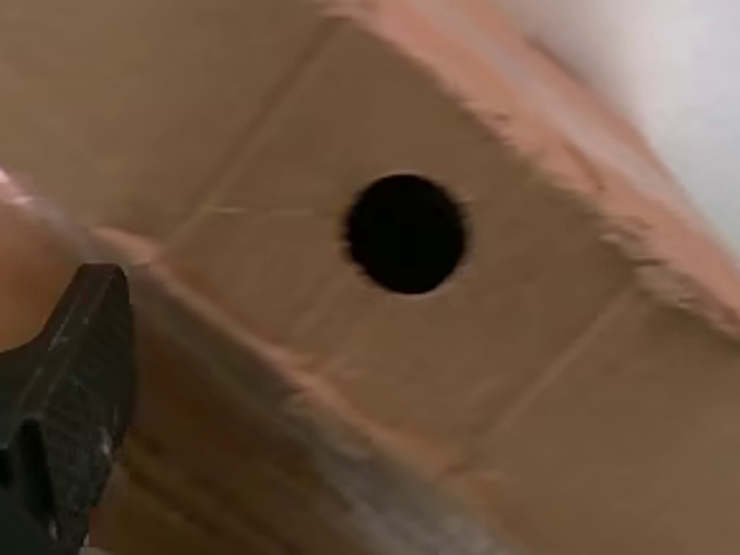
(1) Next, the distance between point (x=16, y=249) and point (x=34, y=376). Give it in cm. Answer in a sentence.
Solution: A straight line from point (x=16, y=249) to point (x=34, y=376) would be 19.5 centimetres long.
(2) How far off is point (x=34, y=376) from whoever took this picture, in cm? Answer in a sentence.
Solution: The scene depth at point (x=34, y=376) is 12.8 centimetres.
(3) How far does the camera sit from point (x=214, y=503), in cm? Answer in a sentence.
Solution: Judging by eye, point (x=214, y=503) is 29.5 centimetres from the camera.
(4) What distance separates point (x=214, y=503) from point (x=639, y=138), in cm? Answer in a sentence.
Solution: Between point (x=214, y=503) and point (x=639, y=138), the distance is 20.7 centimetres.
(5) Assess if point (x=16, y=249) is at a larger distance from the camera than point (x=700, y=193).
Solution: nope
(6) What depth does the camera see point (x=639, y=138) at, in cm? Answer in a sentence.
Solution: Relative to the camera, point (x=639, y=138) sits at a depth of 40.1 centimetres.
